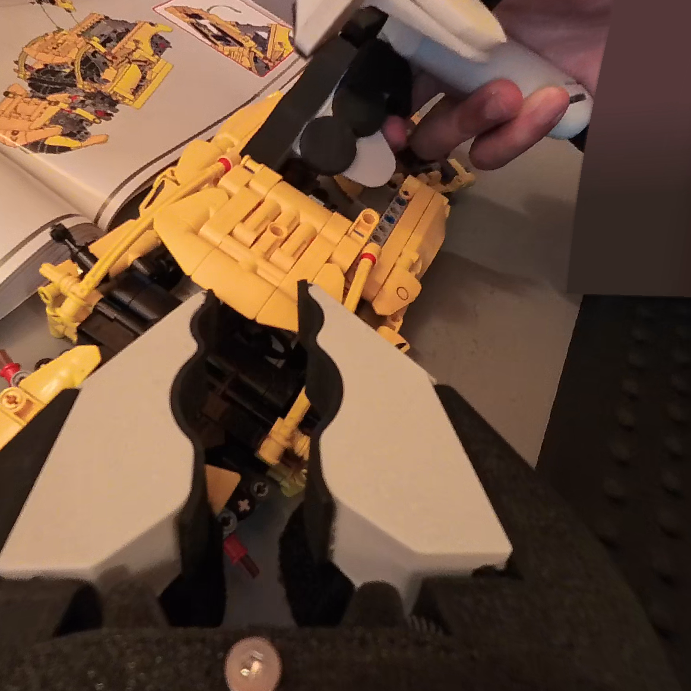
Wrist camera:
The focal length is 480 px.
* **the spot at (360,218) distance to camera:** 184 millimeters
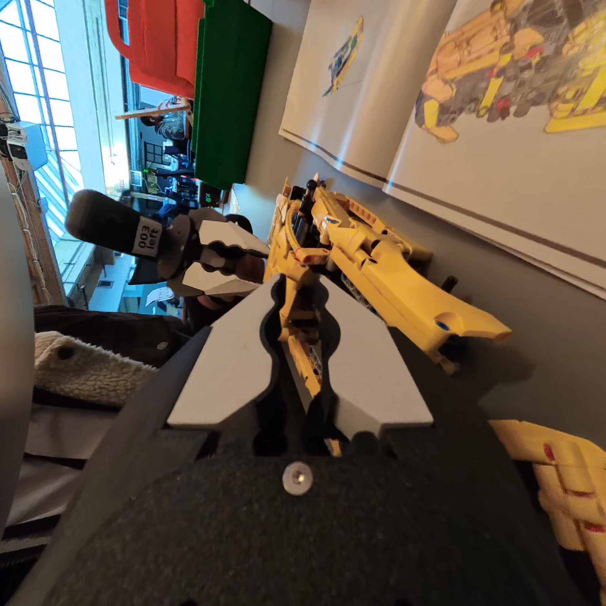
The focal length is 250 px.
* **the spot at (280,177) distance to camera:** 369 millimeters
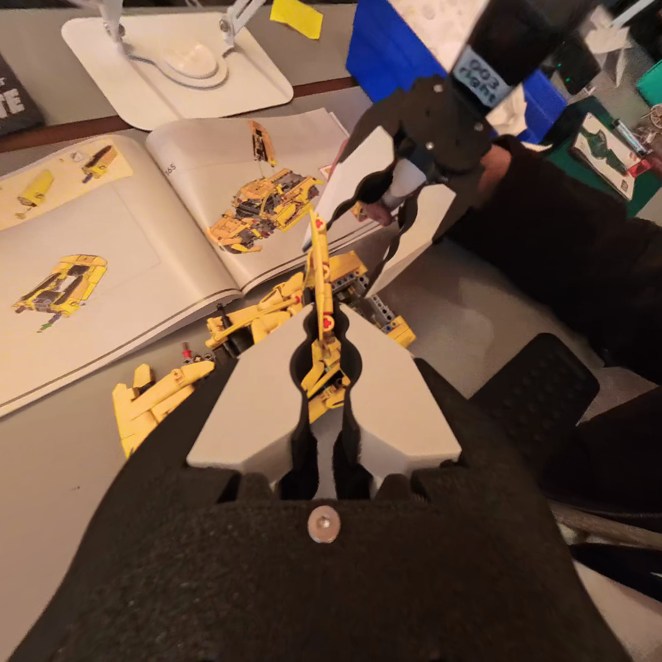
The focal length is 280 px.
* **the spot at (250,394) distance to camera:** 81 millimeters
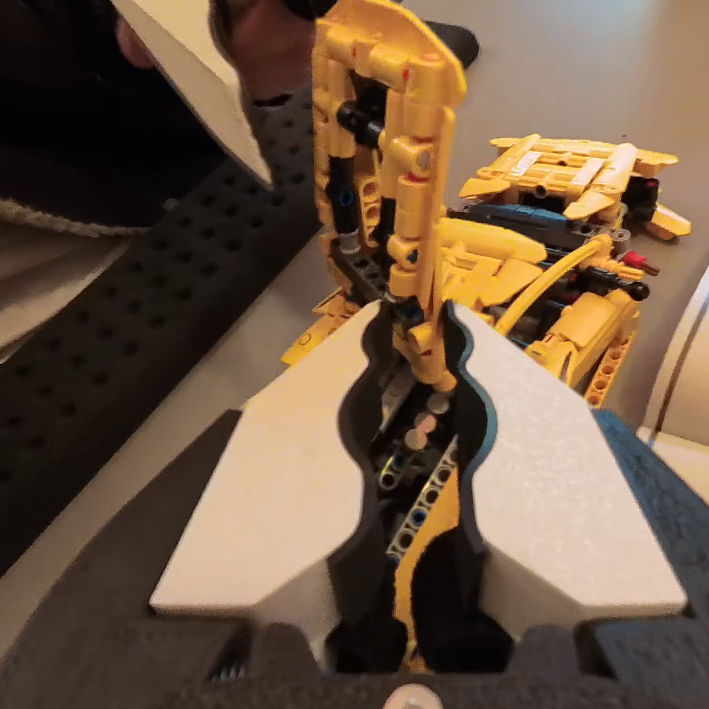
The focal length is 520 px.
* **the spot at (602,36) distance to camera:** 359 millimeters
